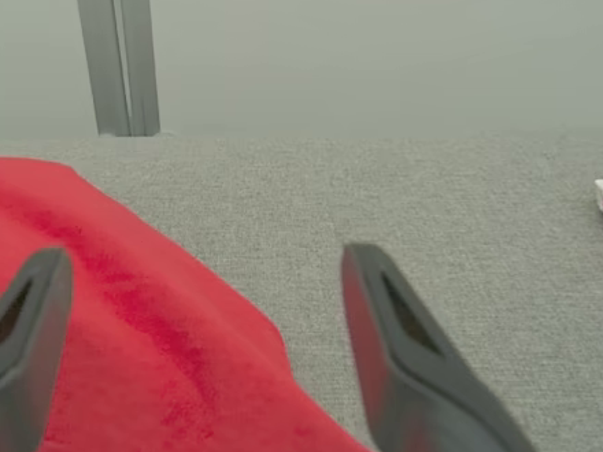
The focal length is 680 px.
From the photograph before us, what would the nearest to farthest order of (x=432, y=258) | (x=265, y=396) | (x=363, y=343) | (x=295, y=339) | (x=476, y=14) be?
(x=363, y=343), (x=265, y=396), (x=295, y=339), (x=432, y=258), (x=476, y=14)

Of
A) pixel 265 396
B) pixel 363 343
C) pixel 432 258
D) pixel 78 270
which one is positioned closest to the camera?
pixel 363 343

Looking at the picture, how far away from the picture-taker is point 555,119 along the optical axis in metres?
0.791

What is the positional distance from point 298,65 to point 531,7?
237mm

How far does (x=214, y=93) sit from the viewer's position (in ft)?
2.470

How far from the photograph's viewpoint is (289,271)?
1.040 feet

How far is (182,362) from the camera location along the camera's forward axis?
207 mm

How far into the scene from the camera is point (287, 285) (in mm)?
308

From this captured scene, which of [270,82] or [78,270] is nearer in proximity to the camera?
[78,270]

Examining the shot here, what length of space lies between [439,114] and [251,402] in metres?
0.632

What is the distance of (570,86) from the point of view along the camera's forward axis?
0.772 metres

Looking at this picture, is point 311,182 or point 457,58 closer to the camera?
point 311,182

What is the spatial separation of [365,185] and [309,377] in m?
0.159

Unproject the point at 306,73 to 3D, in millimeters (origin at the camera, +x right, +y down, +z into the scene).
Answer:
(4, -167, 746)

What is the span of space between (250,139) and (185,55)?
12.17 inches

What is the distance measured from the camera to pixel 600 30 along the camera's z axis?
0.741m

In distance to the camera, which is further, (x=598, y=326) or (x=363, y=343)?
(x=598, y=326)

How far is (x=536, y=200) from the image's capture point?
390 mm

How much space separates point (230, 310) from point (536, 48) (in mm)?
612

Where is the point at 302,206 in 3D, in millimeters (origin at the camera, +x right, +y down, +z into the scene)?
(0, -11, 371)

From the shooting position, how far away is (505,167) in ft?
1.393

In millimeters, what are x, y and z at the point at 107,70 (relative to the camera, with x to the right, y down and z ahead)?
(-216, -175, 731)

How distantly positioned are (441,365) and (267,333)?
0.172 m
